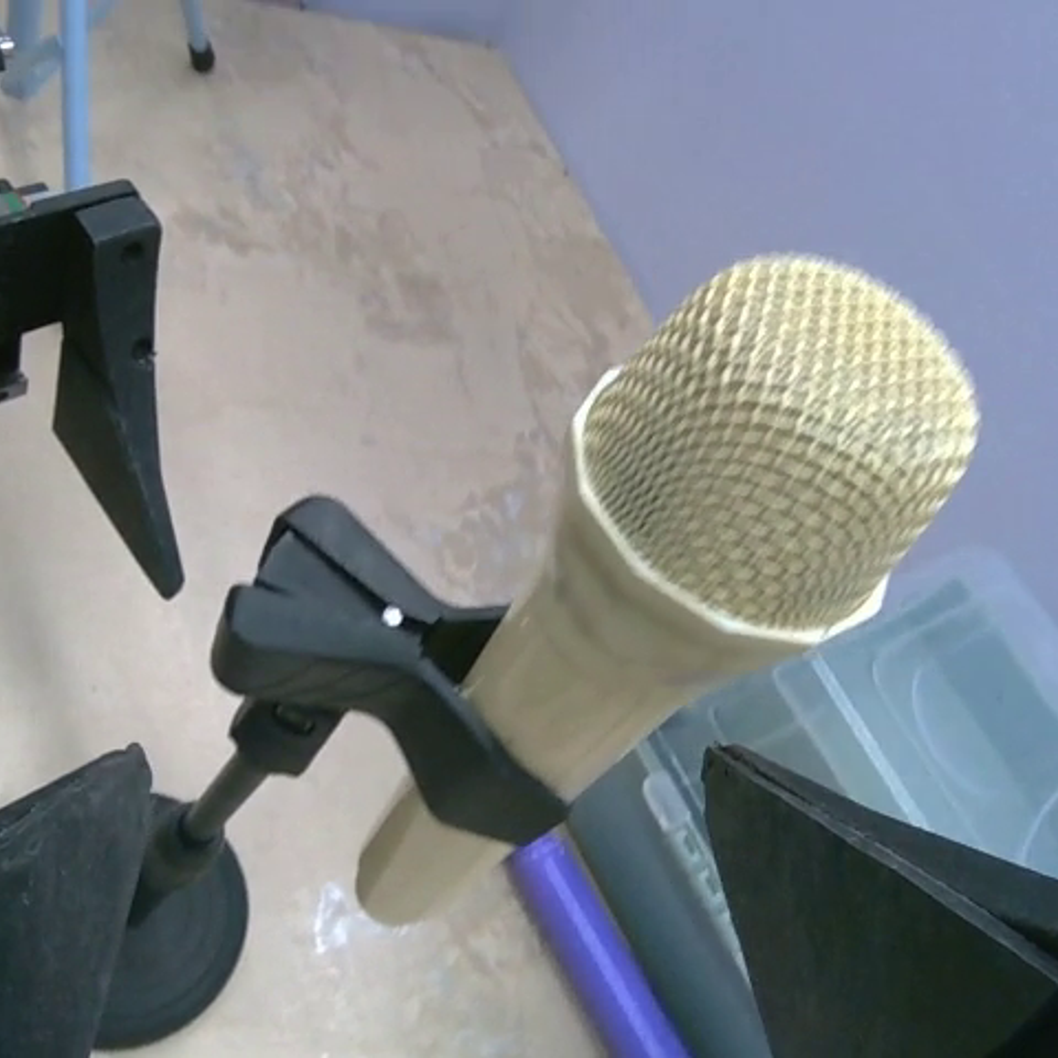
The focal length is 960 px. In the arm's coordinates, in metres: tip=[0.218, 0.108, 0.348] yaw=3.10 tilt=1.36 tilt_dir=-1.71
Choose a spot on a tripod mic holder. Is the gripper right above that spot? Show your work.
Tripod mic holder: pixel (342, 640)
Spot straight below the gripper: (105, 1044)
Error right in the picture: about -0.005 m, ignoring height (the point only appears right of the landing spot because of the viewpoint)
Error up in the picture: about 0.034 m
Picture right, in the arm's axes = (cos(yaw), sin(yaw)) = (cos(3.10), sin(3.10)) = (-0.999, 0.042)
Picture up, in the arm's axes = (-sin(yaw), cos(yaw)) = (-0.042, -0.999)
Move = error right * picture right + error up * picture up = -0.005 * (-0.999, 0.042) + 0.034 * (-0.042, -0.999) = (0.004, -0.034) m
Goal = tip + move = (0.218, 0.108) + (0.004, -0.034) = (0.222, 0.074) m
Distance to move = sqrt(0.004^2 + (-0.034)^2) = 0.034 m
Lined up (within 0.02 m)? 0.034 >= 0.02, so no
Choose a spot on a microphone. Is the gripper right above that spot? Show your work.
Microphone: pixel (770, 446)
Spot straight below the gripper: (105, 1044)
Error right in the picture: about 0.015 m
Error up in the picture: about 0.018 m
Picture right, in the arm's axes = (cos(yaw), sin(yaw)) = (cos(3.10), sin(3.10)) = (-0.999, 0.042)
Picture up, in the arm's axes = (-sin(yaw), cos(yaw)) = (-0.042, -0.999)
Move = error right * picture right + error up * picture up = 0.015 * (-0.999, 0.042) + 0.018 * (-0.042, -0.999) = (-0.016, -0.017) m
Goal = tip + move = (0.218, 0.108) + (-0.016, -0.017) = (0.202, 0.091) m
Distance to move = sqrt((-0.016)^2 + (-0.017)^2) = 0.023 m
Lined up (within 0.02 m)? 0.023 >= 0.02, so no
